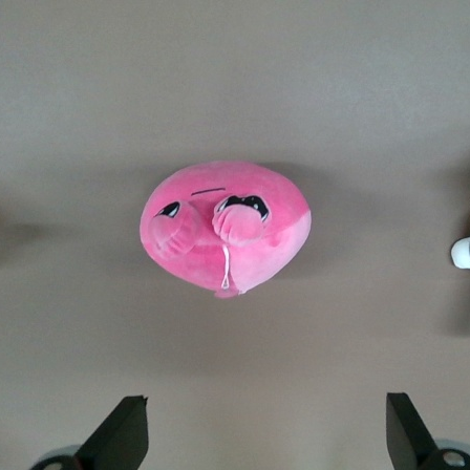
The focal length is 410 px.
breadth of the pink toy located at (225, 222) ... 0.16 meters
